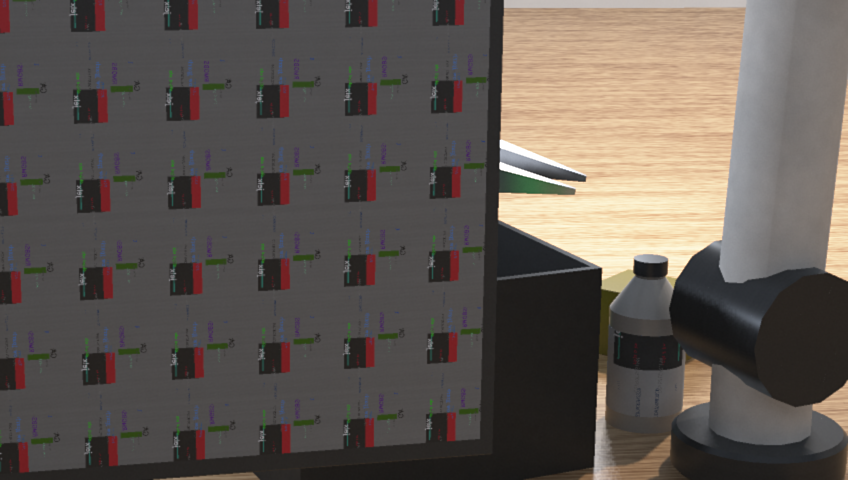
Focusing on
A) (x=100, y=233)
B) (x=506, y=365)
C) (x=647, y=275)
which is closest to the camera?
(x=100, y=233)

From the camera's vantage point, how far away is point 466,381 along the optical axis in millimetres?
1164

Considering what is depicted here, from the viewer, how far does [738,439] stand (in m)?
1.434

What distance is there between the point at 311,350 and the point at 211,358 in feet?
0.208

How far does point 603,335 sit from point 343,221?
2.242ft

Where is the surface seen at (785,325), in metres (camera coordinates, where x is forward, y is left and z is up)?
(1.378, -0.279, -0.066)

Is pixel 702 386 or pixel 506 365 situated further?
pixel 702 386

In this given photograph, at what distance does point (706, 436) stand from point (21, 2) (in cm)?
68.2

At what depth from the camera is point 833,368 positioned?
1410 mm

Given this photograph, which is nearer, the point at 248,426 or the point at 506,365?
the point at 248,426

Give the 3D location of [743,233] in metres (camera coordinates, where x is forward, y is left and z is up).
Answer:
(1.401, -0.250, 0.005)

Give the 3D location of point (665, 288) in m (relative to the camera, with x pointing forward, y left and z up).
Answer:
(1.536, -0.207, -0.042)

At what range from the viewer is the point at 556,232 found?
2237 mm

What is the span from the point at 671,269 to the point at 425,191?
993mm

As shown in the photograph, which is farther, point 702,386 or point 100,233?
point 702,386

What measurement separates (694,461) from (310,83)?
52.1cm

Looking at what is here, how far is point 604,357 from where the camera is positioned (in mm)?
1752

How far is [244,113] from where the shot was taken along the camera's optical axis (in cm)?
108.6

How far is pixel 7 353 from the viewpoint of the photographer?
3.568ft

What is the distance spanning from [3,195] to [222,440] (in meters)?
0.209

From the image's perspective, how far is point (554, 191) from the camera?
1.831 metres

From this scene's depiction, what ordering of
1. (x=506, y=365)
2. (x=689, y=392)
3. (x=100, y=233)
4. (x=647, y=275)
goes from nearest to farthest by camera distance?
(x=100, y=233) → (x=506, y=365) → (x=647, y=275) → (x=689, y=392)

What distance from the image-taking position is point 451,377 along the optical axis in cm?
116.1
